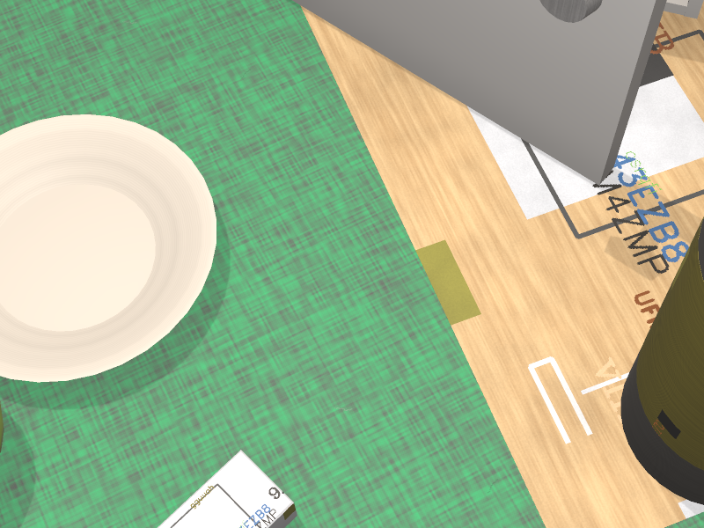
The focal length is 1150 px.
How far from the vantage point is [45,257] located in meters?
0.59

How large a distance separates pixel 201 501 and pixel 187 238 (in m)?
0.14

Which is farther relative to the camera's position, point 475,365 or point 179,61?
point 179,61

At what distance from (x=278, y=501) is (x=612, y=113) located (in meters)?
0.24

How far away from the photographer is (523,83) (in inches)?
22.79

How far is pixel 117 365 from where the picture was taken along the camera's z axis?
54.3 centimetres

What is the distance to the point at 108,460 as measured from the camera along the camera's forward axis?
0.54 m

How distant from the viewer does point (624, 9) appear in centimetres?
49.1

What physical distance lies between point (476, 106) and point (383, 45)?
0.06m

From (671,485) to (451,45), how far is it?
24.4 cm

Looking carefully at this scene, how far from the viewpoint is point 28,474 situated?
540 millimetres

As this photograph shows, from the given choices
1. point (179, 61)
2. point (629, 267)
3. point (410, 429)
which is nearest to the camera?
point (410, 429)

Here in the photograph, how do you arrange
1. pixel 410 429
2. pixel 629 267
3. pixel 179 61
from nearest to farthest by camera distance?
pixel 410 429
pixel 629 267
pixel 179 61

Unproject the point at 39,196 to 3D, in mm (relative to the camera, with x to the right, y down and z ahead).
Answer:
(-165, -35, 607)

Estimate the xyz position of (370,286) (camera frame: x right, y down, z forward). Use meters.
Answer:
(0.010, 0.011, 0.582)

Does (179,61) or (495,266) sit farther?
(179,61)

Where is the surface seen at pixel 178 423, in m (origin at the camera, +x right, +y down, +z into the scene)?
(-0.083, 0.076, 0.550)

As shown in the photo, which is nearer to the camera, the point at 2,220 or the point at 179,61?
the point at 2,220

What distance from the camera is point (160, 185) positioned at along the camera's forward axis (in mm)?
600

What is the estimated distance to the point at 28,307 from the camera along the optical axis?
577 mm

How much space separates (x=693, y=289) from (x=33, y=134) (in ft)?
1.17

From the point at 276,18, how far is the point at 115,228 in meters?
0.16

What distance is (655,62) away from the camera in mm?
642
